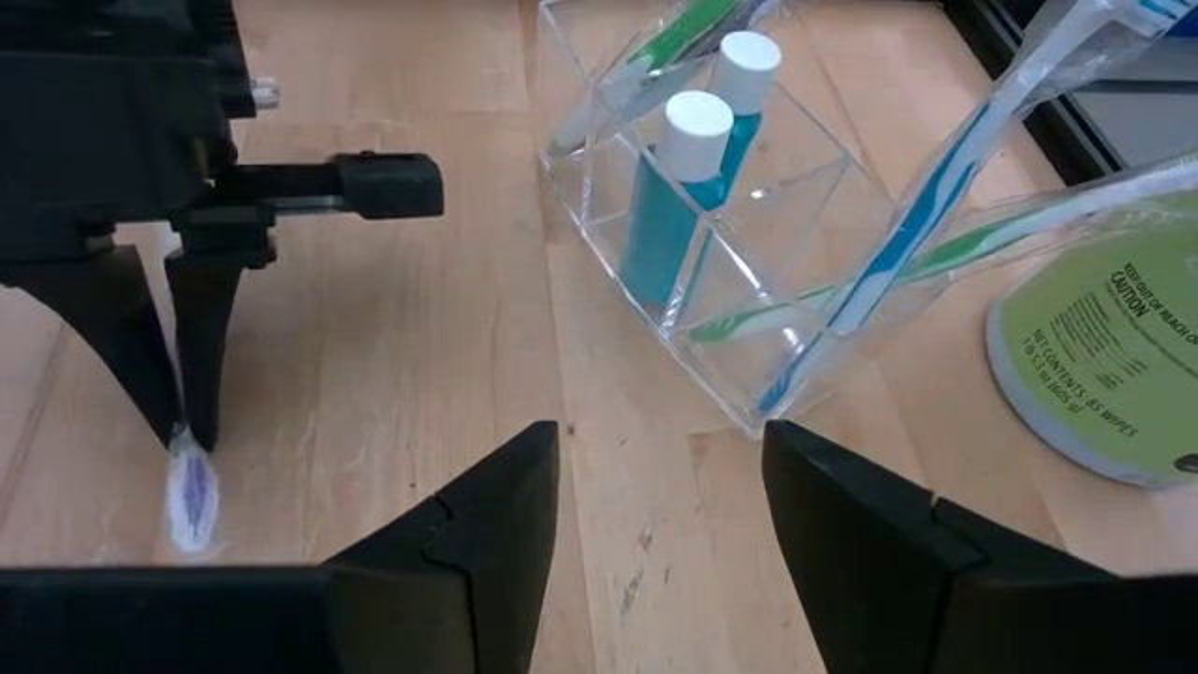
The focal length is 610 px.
How wide is the white lid seen at (697, 128) from the gripper's point of view (centimeters)?
Just about 2.0 cm.
Length of the straight line joining the toothbrush seen at (1037, 68) and the white lid seen at (697, 128) (centimeters)?
Roughly 8.9 cm.
Find the distance between the toothbrush seen at (1037, 68) and the camera. (in centimeters)
I'd say 13.5 cm.
